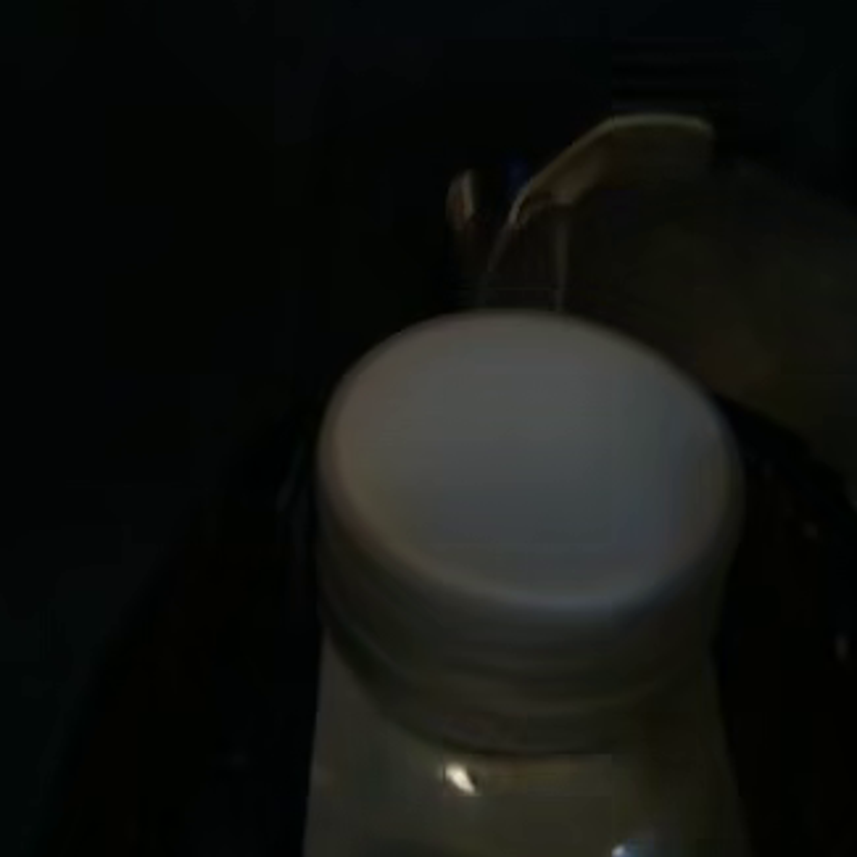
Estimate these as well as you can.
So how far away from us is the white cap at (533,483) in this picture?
approximately 8.6 centimetres

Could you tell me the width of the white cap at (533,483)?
approximately 3.2 centimetres

